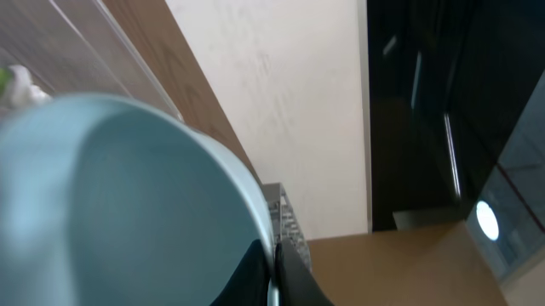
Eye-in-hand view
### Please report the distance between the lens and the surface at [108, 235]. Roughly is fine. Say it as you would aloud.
Thirteen centimetres

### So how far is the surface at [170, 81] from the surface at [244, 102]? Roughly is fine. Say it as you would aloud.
Twenty-three centimetres

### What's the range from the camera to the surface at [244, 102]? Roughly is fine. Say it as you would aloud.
Seventy-one centimetres

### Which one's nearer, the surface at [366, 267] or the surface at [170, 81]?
The surface at [170, 81]

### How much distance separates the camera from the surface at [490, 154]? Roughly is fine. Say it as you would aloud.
One hundred thirty-two centimetres

